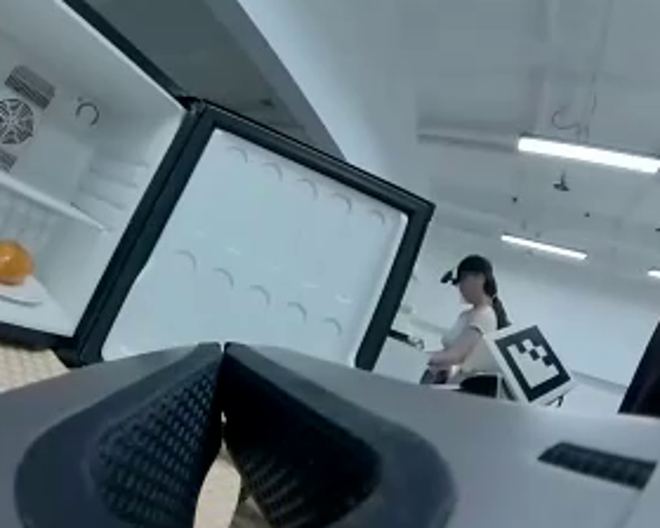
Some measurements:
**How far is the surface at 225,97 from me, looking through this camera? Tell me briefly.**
Roughly 144.7 inches.

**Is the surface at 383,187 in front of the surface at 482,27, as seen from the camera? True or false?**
True

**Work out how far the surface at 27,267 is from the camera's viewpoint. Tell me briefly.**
Depth: 17.2 inches.

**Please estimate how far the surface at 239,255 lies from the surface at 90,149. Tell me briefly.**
They're about 14.8 inches apart.

